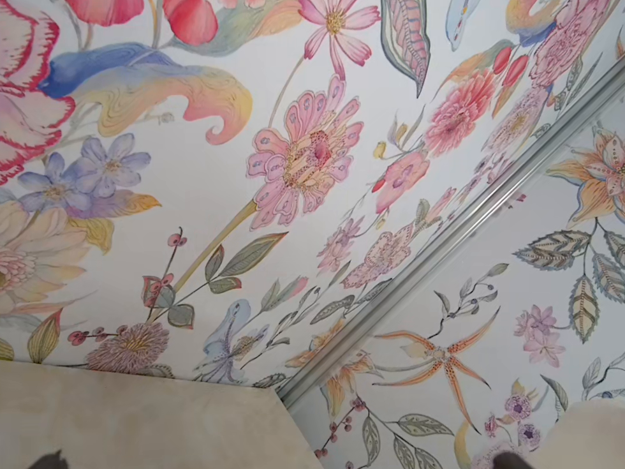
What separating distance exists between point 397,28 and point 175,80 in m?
0.206

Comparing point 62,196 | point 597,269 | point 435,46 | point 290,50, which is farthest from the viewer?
point 597,269

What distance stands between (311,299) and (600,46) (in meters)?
0.605

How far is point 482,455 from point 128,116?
732 millimetres

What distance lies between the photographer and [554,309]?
30.07 inches

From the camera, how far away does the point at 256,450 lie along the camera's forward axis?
558 millimetres

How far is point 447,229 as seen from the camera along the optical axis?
82.8cm

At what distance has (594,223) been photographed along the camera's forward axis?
78.8 cm

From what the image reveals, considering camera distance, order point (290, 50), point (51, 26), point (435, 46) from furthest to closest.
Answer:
point (435, 46) → point (290, 50) → point (51, 26)

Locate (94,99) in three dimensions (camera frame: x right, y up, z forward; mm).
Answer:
(-127, 73, 240)

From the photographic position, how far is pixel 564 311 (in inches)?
29.84

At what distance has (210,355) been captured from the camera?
539mm

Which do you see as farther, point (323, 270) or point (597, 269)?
point (597, 269)

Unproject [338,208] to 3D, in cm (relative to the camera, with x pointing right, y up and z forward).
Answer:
(2.8, 2.8, 50.9)

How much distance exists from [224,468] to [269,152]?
330 millimetres

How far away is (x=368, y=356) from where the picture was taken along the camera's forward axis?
830mm

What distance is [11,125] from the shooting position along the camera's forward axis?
0.716 ft

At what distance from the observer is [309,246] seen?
20.62 inches

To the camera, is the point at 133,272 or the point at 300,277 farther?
the point at 300,277

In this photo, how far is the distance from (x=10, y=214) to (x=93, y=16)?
122mm

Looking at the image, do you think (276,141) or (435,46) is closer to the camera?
(276,141)

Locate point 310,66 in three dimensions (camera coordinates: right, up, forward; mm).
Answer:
(-3, 122, 335)

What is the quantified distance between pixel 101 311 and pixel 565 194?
2.615 ft
